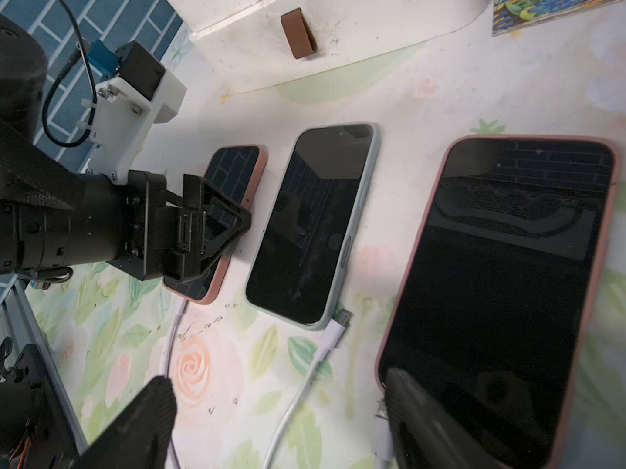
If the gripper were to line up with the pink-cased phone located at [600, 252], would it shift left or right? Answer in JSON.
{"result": "right"}
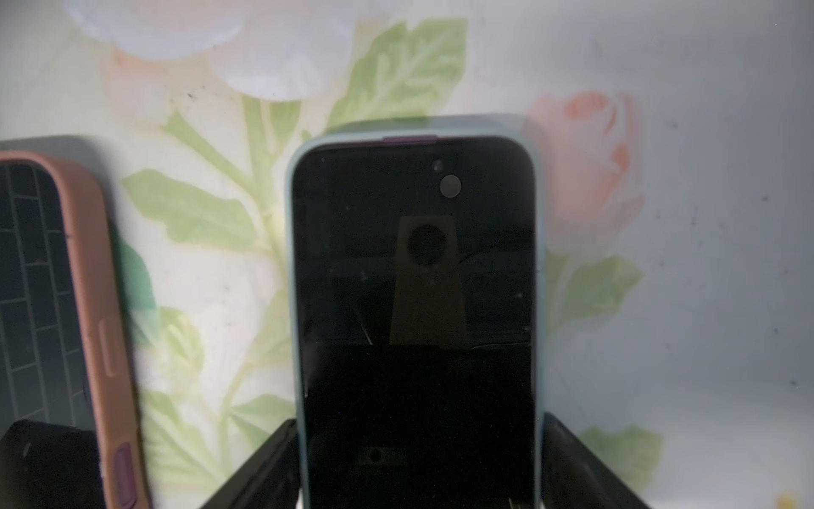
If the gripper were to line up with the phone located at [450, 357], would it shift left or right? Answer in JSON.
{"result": "right"}
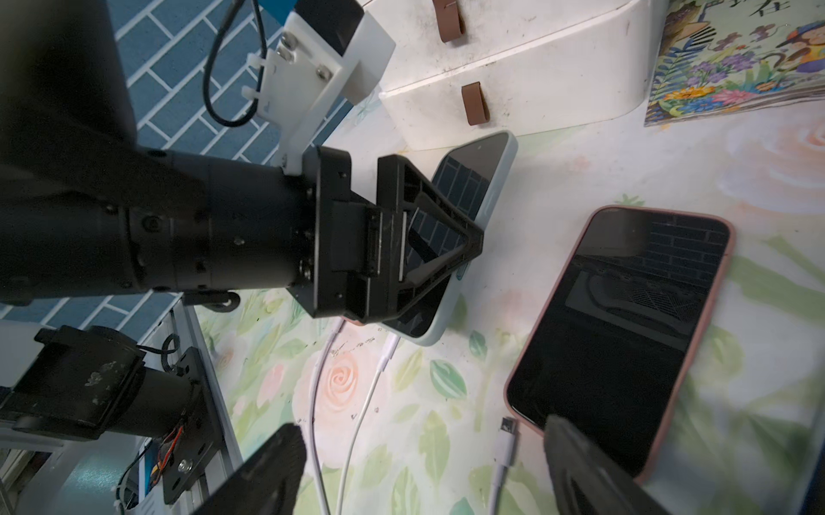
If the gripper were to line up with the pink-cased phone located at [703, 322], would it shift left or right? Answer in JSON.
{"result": "right"}
